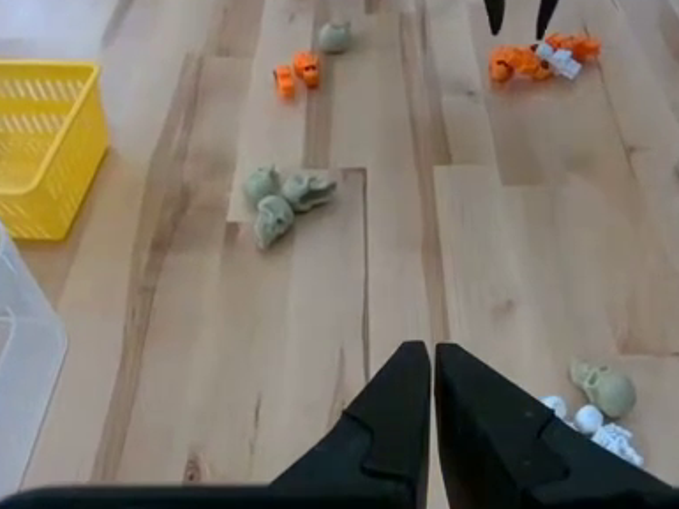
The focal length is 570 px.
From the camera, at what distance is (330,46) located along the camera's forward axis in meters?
0.46

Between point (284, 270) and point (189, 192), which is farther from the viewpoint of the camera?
point (189, 192)

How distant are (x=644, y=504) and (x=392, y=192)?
33.5 centimetres

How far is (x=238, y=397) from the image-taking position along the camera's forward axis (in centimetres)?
29.1

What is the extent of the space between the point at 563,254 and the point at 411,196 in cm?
10.0

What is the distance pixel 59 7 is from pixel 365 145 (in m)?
0.33

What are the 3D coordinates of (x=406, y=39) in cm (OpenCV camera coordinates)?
(5.5, -17.5, 46.5)

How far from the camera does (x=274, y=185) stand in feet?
1.18

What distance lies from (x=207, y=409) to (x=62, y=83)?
0.24 m

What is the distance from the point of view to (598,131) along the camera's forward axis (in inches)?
15.24

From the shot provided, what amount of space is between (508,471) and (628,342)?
0.27 metres

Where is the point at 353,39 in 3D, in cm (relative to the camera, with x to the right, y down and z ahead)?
(1.2, -17.5, 46.9)

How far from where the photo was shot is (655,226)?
0.34 metres

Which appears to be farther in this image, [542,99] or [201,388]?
[542,99]

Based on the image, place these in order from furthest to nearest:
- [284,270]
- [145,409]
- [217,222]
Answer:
[217,222] > [284,270] > [145,409]

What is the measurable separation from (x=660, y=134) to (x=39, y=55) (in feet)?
1.58

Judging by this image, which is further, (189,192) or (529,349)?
(189,192)

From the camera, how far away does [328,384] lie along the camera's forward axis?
0.29 m

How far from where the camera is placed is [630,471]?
0.191ft

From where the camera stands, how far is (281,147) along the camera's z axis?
39.8 cm

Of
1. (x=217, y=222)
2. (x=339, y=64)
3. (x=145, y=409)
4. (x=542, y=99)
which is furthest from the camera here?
(x=339, y=64)

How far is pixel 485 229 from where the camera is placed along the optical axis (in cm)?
34.3

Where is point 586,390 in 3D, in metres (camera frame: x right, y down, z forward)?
(0.121, 0.066, 0.270)
